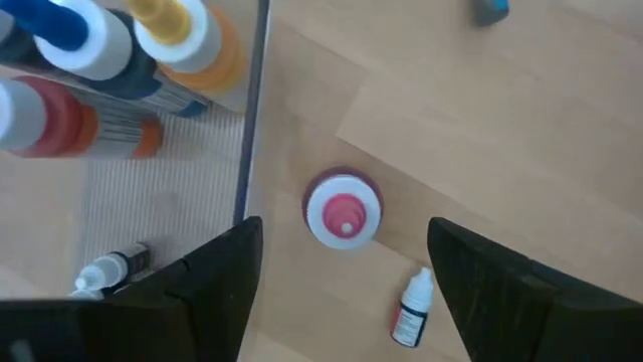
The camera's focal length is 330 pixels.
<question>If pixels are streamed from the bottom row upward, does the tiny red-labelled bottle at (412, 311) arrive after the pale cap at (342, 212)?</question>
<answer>No.</answer>
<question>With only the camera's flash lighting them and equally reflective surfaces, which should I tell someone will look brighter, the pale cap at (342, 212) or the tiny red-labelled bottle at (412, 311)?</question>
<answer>The pale cap.</answer>
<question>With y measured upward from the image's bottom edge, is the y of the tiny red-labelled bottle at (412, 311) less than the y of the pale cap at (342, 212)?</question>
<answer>Yes.</answer>
